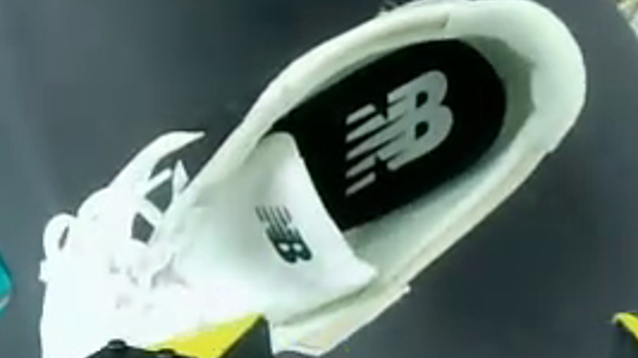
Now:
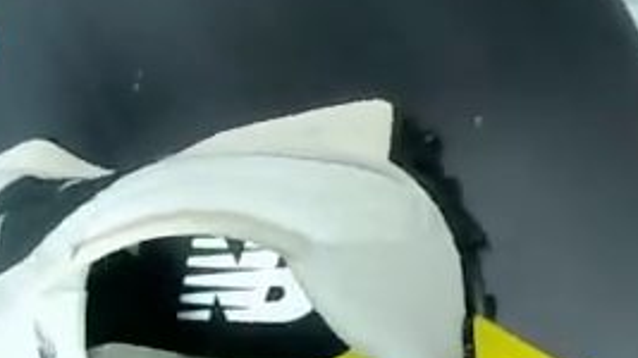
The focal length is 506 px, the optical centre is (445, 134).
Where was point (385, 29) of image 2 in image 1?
[554, 307]
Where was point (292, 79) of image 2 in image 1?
out of view
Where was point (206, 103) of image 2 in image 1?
out of view
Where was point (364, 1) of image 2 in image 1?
[534, 281]
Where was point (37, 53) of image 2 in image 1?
hidden
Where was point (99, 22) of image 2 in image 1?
hidden
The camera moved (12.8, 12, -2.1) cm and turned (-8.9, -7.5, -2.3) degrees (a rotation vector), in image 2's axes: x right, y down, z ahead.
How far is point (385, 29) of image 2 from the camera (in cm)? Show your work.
Same point in image 1: (554, 307)
Lens distortion: too large to triangulate
Depth by eye: about 29.1 cm
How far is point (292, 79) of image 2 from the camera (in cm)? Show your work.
Same point in image 1: out of view, so can't triangulate
Depth by eye: about 29.6 cm
